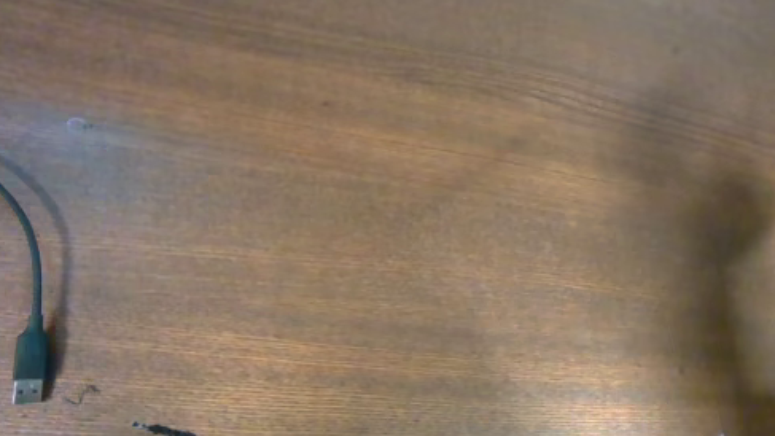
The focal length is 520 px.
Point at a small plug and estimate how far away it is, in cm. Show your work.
Location: (34, 344)
Endpoints: (30, 322), (30, 401)
Apparent size = 401 - 322 = 79 px
Actual size ≈ 4.5 cm
Distance = focal length × actual size / apparent size = 520 × 4.5 / 79 = 29.6 cm
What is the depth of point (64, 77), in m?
0.342
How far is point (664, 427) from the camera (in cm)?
40.6
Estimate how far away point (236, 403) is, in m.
0.317
